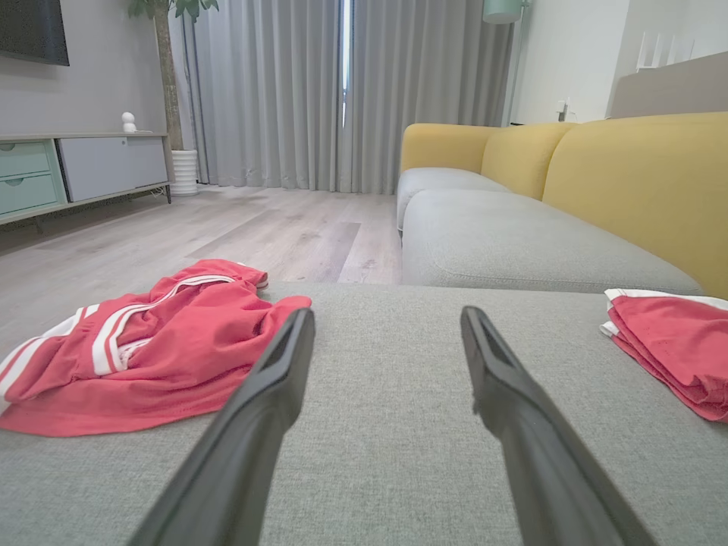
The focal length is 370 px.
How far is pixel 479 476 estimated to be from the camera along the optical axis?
21.0 cm

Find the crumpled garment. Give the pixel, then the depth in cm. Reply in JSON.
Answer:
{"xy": [158, 349], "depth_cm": 26.9}

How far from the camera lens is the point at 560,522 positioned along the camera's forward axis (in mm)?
52

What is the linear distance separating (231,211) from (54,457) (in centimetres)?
264.8

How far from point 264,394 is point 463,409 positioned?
222 millimetres

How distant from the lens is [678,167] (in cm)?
83.1

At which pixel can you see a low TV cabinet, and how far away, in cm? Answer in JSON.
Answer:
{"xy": [14, 183], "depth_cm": 168.7}

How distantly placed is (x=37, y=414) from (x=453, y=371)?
0.980ft

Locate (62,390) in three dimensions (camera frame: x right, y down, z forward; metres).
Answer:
(-0.207, 0.081, 0.255)

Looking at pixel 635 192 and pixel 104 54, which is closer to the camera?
pixel 635 192

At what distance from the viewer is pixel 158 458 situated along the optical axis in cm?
22.5

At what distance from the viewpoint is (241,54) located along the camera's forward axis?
3494 mm

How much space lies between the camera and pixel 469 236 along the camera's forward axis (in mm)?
832

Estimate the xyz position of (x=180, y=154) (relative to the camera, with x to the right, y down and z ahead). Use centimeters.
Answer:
(-143.8, -93.5, 302.0)

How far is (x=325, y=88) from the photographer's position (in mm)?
3535

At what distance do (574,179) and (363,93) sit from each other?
2.667 meters

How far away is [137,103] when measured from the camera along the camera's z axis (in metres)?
2.922

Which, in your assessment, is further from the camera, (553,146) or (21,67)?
(21,67)

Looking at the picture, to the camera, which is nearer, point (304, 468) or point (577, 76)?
point (304, 468)
